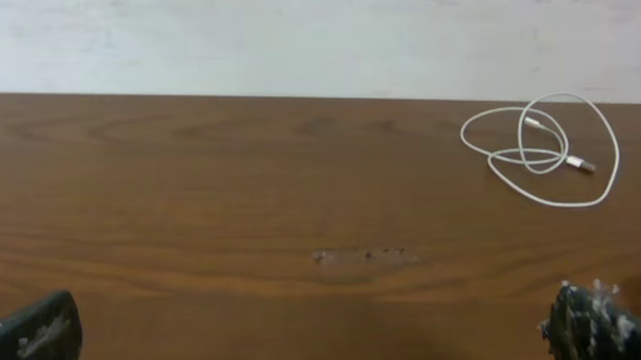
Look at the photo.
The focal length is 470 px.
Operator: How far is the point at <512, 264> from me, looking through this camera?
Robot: 35.9 cm
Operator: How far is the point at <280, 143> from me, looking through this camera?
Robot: 51.0 cm
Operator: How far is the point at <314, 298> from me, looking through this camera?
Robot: 32.5 cm
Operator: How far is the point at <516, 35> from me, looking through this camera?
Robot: 57.3 cm
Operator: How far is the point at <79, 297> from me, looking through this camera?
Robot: 31.8 cm
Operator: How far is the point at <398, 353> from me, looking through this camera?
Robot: 29.0 cm
